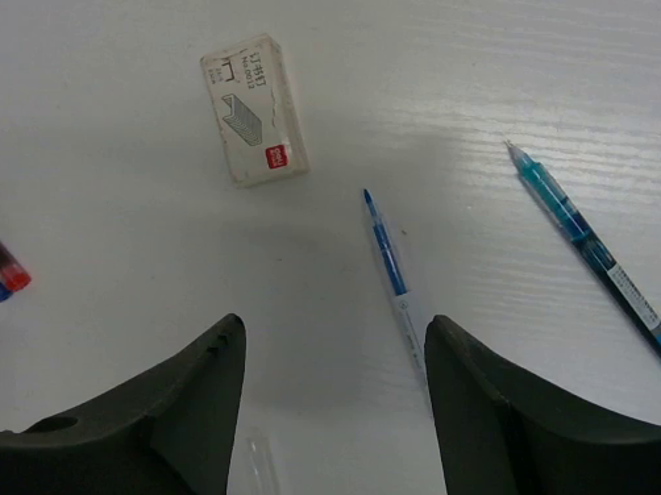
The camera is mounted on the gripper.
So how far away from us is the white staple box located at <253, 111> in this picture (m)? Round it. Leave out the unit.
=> 0.21
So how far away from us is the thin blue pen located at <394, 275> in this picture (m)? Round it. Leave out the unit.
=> 0.22
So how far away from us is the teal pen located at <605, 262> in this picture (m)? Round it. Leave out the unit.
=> 0.20
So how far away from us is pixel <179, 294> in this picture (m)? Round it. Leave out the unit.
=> 0.24
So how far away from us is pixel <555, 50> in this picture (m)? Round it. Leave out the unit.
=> 0.20
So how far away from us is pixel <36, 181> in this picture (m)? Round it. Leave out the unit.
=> 0.24
